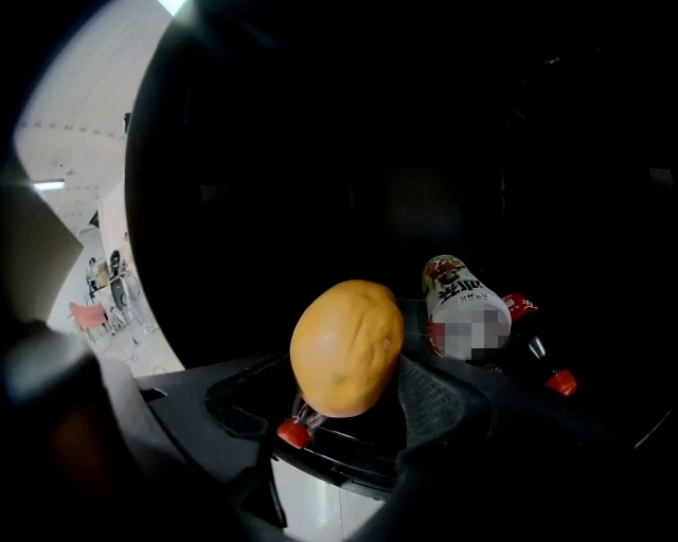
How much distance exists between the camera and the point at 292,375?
8.4 centimetres

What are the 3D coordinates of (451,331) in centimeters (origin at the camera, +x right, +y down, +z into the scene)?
(9.7, 5.2, 11.8)

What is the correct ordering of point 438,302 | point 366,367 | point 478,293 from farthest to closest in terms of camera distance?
point 438,302 > point 478,293 > point 366,367

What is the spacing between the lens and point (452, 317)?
4.79 inches

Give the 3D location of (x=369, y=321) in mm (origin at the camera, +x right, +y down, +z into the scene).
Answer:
(15, 25, 80)

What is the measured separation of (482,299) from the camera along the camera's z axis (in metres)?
0.112

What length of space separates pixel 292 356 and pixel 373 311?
53 mm

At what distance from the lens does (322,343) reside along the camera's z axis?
0.076 meters

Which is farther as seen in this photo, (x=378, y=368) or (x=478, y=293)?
(x=478, y=293)

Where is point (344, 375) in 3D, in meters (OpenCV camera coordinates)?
(0.002, 0.051, 0.072)

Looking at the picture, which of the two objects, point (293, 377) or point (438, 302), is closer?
point (293, 377)

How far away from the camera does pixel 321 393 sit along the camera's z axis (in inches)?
2.88

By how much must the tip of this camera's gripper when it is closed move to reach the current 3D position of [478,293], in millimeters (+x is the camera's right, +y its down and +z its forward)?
(132, -34, 12)

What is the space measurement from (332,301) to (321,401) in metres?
0.057

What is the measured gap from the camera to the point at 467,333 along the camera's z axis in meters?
0.109

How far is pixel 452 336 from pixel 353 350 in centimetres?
10.3

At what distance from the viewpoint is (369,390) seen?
0.073m

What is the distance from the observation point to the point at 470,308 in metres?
0.113

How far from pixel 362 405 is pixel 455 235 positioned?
29.0cm

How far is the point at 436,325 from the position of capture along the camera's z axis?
13.4 cm

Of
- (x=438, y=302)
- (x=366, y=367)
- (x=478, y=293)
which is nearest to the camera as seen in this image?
(x=366, y=367)

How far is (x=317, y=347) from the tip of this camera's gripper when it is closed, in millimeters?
34

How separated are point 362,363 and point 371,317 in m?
0.024

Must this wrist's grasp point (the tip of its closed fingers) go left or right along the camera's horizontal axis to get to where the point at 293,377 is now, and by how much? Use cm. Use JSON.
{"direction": "left", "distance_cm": 2.1}

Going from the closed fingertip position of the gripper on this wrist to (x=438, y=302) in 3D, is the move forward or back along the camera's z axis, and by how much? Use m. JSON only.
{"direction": "forward", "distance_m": 0.041}

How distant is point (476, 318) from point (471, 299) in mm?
17
